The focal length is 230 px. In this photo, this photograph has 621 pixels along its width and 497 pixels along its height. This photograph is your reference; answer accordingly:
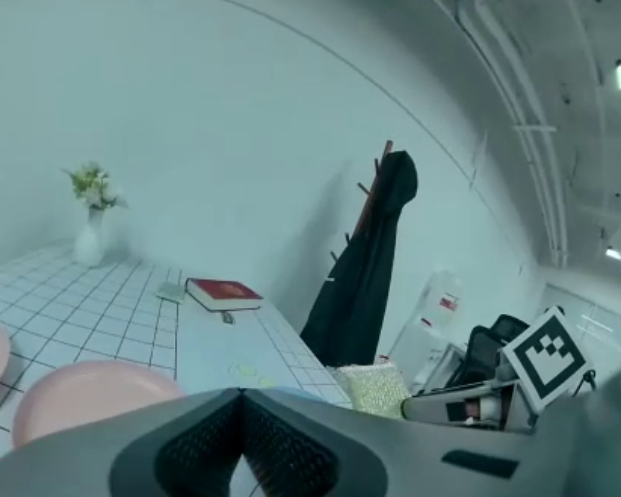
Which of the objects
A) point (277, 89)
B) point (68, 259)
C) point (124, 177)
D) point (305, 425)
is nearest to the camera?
point (305, 425)

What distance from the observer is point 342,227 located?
1358 millimetres

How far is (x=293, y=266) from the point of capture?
1254 mm

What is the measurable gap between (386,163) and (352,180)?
0.786 ft

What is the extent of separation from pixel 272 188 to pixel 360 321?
0.75 metres

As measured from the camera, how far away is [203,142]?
0.91 m

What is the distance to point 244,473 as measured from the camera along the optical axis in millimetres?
218

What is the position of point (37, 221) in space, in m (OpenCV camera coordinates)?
(-1.182, -0.178, 0.560)

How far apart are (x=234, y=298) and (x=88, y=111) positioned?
3.418ft

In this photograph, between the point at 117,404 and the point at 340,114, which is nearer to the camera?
the point at 117,404

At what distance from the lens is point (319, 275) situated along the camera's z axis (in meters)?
1.35

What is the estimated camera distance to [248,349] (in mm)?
550

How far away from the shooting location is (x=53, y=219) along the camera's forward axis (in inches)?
23.91

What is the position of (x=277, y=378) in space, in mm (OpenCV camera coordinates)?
(-66, 306, 485)

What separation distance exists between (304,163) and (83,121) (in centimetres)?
105.8

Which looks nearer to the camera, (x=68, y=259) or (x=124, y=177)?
(x=68, y=259)

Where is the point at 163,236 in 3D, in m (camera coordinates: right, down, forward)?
(-0.651, -0.070, 0.892)

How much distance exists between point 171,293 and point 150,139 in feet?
2.29

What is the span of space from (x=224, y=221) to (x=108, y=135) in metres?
0.66

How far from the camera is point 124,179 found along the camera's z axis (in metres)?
0.76

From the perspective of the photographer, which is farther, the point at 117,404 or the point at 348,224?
the point at 348,224

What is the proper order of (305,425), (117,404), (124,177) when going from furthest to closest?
(124,177)
(117,404)
(305,425)

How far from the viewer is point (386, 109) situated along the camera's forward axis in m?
1.36
